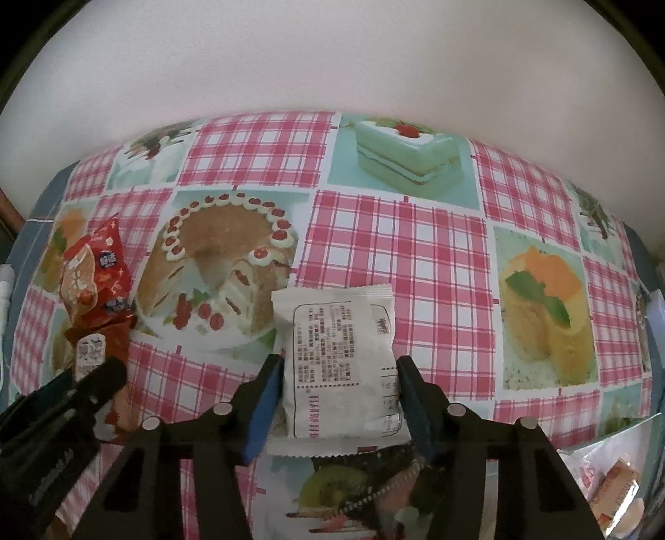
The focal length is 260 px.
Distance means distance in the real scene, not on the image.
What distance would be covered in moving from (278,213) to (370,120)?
0.376 feet

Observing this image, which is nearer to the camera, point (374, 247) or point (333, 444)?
point (333, 444)

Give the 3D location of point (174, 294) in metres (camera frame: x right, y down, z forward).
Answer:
(-0.103, 0.001, 0.139)

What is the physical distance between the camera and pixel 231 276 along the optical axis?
144 millimetres

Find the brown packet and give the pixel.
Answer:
[96,349]

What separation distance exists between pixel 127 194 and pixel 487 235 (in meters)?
0.31

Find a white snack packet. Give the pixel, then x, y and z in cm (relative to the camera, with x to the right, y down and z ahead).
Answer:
(339,366), at (0.1, 3.1, 10.6)

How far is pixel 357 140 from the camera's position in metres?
0.17

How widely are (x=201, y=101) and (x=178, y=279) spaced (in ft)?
0.74

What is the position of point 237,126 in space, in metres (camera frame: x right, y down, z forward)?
(-0.086, -0.144, 0.176)

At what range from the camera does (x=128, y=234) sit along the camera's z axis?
0.16 metres

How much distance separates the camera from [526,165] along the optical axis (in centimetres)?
17.6

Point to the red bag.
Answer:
(94,274)

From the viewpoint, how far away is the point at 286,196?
163mm

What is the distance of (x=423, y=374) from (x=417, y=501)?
71 mm

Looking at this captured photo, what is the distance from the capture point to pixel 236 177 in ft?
0.55

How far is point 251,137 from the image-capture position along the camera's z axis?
174mm

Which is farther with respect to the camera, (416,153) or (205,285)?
(416,153)

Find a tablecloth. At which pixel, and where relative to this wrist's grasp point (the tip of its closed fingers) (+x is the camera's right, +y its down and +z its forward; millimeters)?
(399, 249), offset (37, -62, 21)

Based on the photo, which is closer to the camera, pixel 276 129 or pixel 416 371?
pixel 416 371

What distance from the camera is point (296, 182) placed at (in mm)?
166
